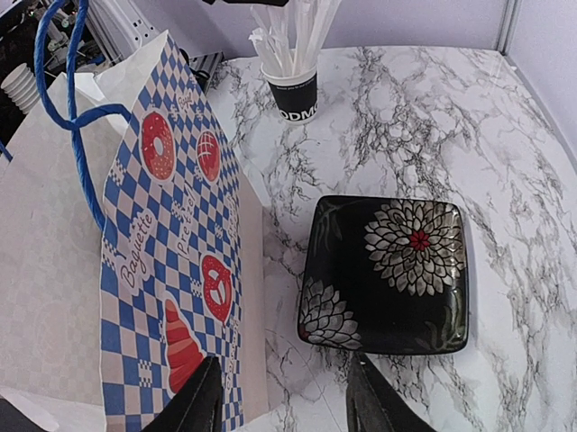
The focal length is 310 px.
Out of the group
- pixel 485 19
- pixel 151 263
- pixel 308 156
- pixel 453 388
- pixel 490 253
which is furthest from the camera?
pixel 485 19

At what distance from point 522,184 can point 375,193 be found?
24.7 cm

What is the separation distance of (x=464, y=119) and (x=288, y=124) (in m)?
0.317

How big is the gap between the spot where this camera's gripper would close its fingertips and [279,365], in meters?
0.263

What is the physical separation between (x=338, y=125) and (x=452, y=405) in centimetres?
44.2

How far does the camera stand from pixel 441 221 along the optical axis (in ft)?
1.188

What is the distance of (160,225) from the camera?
0.165 metres

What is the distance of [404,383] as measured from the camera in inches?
11.40

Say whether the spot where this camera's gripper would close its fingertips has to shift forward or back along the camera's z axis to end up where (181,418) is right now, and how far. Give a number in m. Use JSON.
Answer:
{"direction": "back", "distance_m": 0.034}

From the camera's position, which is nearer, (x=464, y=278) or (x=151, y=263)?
(x=151, y=263)

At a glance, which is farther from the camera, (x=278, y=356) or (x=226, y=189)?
(x=278, y=356)

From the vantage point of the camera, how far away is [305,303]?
0.335 meters

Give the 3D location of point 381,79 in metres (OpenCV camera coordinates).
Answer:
(0.197, -0.264, 0.550)

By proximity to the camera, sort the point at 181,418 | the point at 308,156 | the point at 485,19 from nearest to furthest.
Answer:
the point at 181,418, the point at 308,156, the point at 485,19

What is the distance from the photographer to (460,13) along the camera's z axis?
0.550m

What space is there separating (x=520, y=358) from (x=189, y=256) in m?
0.382

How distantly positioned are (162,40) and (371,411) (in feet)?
0.811

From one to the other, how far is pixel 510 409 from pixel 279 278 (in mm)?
336

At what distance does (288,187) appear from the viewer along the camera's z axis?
0.452 m

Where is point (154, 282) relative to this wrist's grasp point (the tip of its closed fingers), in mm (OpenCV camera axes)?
(-66, -17, 55)

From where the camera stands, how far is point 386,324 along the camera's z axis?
0.319 m

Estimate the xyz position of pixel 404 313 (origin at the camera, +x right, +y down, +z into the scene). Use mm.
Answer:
(140, 113, 322)

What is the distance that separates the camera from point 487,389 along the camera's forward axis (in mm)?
261

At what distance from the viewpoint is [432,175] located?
0.419m

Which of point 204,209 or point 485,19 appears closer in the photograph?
point 204,209

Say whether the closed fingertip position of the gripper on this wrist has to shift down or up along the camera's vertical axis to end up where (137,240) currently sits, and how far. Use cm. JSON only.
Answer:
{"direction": "up", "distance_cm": 3.9}

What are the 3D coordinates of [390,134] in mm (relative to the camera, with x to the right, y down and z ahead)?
(178, -129, 473)
